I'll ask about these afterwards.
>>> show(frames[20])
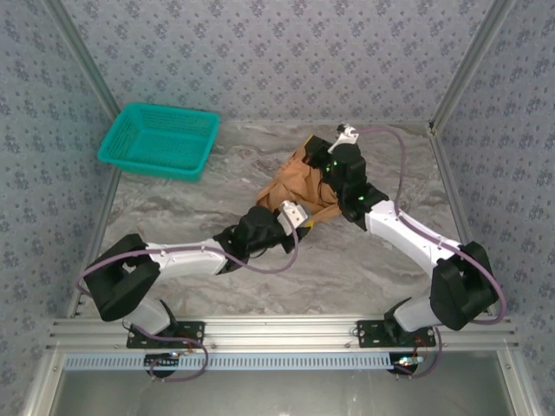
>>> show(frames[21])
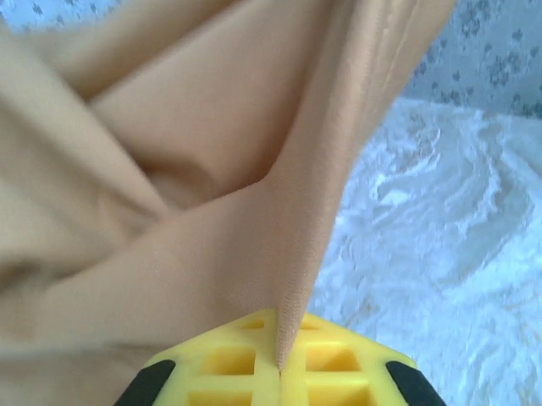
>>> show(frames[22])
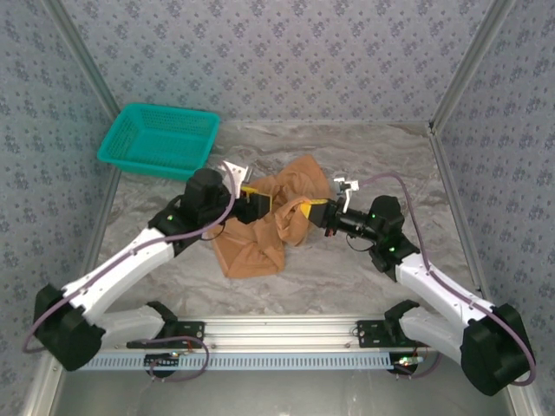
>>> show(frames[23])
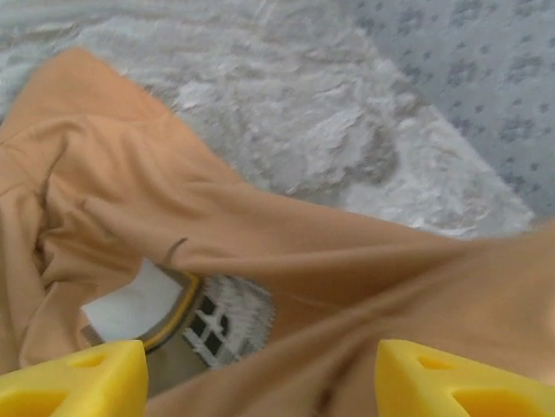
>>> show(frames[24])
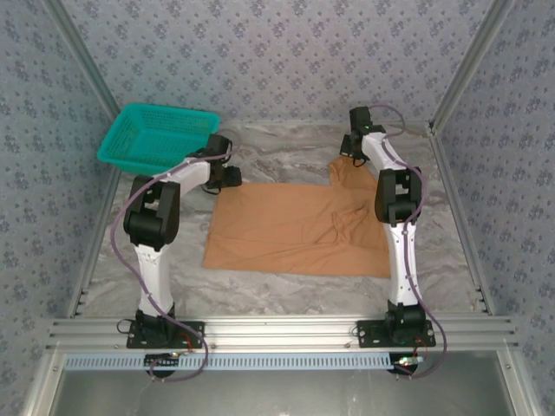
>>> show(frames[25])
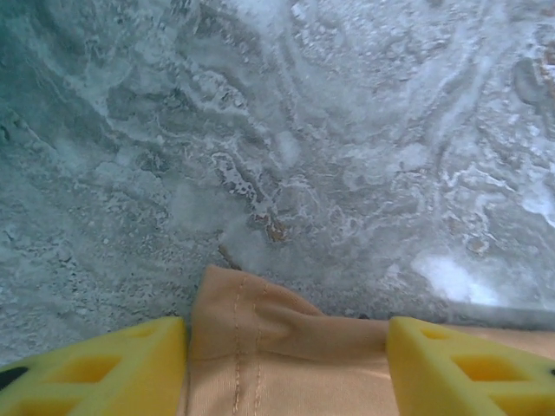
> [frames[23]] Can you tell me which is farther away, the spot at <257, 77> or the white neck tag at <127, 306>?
The spot at <257, 77>
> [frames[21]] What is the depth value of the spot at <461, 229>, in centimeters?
31.1cm
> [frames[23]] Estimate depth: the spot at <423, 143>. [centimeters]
60.1cm
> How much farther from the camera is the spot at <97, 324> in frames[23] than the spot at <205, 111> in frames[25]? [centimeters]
18.3cm
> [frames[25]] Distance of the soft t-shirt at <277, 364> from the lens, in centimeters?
9.7cm
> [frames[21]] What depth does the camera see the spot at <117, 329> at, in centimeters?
19.2cm
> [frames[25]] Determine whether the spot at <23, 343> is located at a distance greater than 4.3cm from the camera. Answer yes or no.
Yes
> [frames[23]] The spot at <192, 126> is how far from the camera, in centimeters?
44.3cm
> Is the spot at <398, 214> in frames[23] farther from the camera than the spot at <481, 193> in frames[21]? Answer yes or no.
Yes
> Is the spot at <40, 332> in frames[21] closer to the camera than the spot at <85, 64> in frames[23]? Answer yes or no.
Yes
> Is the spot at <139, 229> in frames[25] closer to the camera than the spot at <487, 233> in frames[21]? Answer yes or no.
Yes
